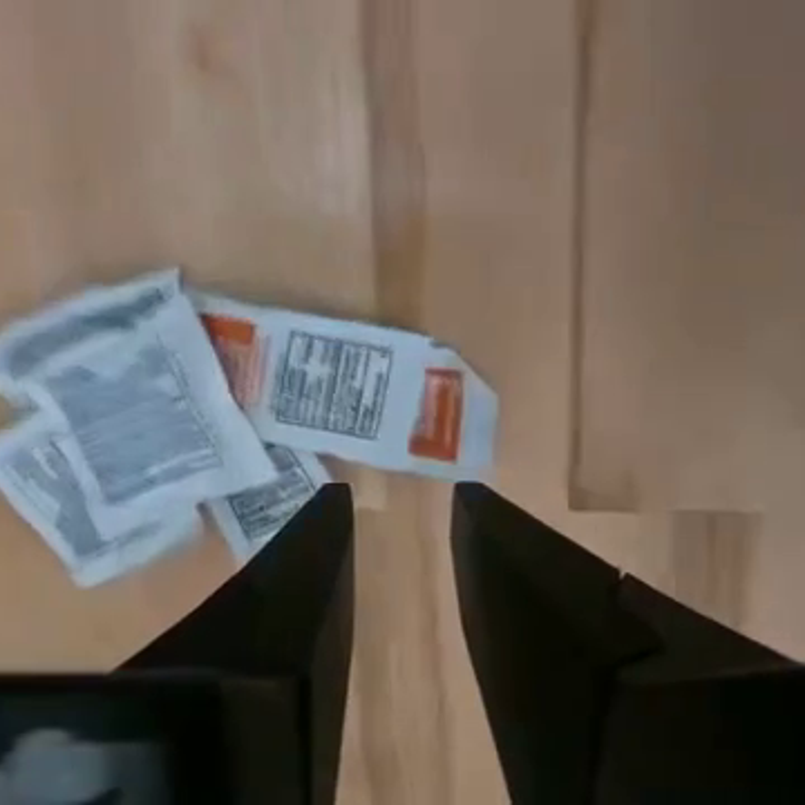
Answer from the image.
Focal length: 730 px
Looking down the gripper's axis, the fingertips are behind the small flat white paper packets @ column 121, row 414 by 8 cm.
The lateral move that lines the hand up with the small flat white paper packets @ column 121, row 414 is 7 cm left.
